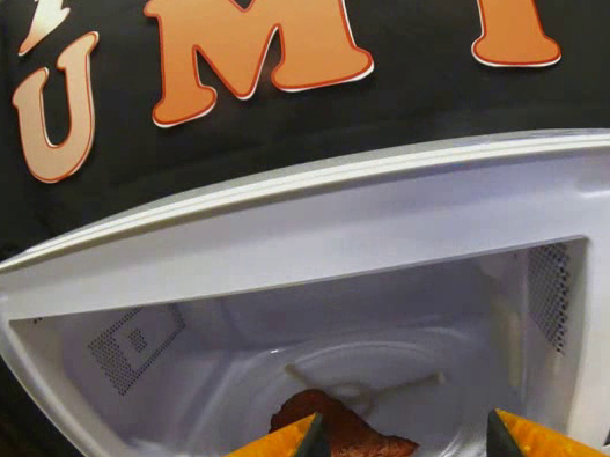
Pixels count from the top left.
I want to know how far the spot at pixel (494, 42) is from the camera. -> approx. 0.401 m
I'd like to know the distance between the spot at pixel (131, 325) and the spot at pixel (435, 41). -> approx. 0.508 m
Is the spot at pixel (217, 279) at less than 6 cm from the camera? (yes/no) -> no
